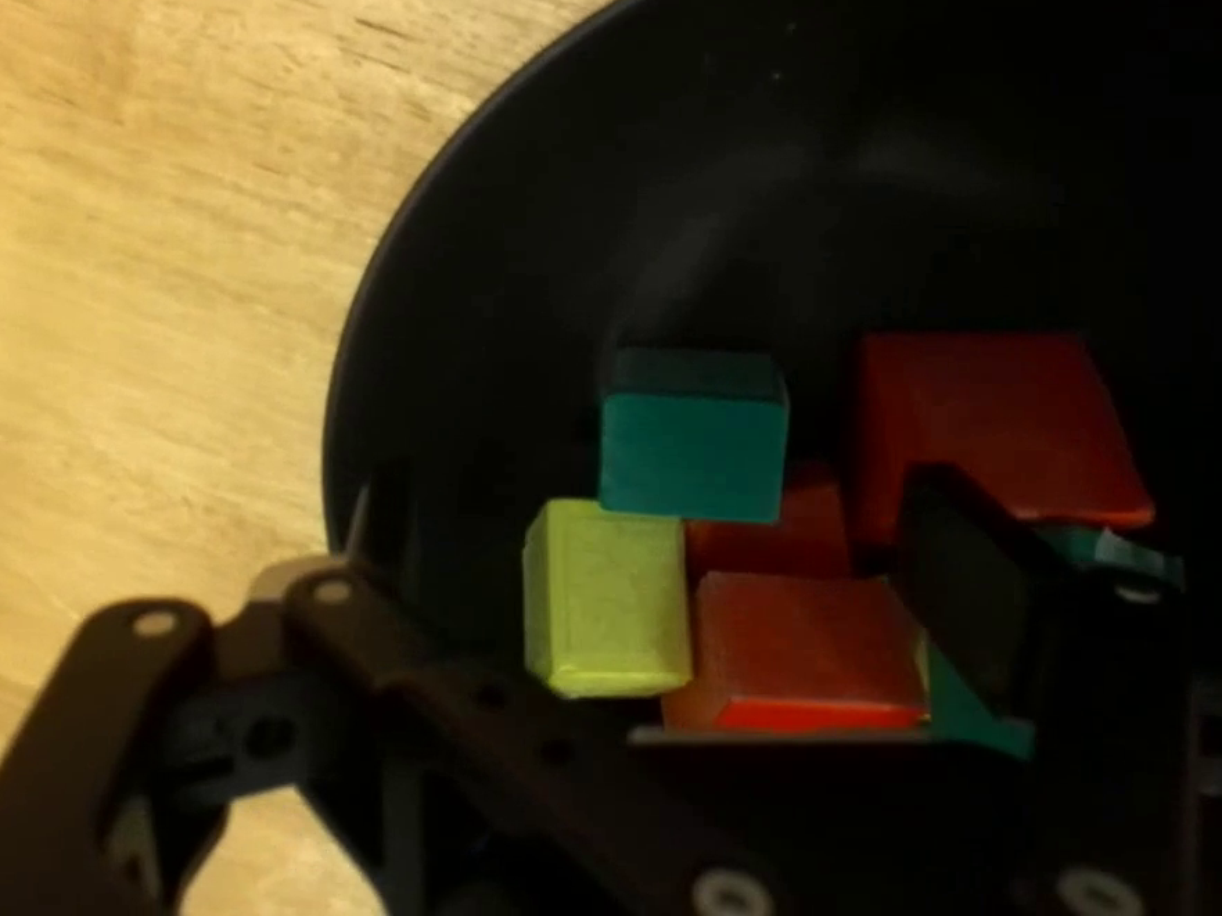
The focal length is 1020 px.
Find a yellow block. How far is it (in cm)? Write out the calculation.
Position in the image: (620, 596)
Edge pixels: (605, 510), (609, 697)
Apparent size = √((609 - 605)² + (697 - 510)²) = 187 px
Physical size ≈ 3.5 cm
Distance = focal length · physical size / apparent size = 1020 · 3.5 / 187 = 19.1 cm
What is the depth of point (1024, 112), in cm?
17.4
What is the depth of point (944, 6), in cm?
14.7
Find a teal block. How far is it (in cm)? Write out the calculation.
Position in the image: (694, 458)
Edge pixels: (599, 430), (786, 440)
Apparent size = √((786 - 599)² + (440 - 430)²) = 187 px
Physical size ≈ 3.4 cm
Distance = focal length · physical size / apparent size = 1020 · 3.4 / 187 = 18.5 cm
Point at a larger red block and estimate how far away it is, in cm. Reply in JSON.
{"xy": [1003, 426], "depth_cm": 17.8}
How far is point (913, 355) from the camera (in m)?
0.193
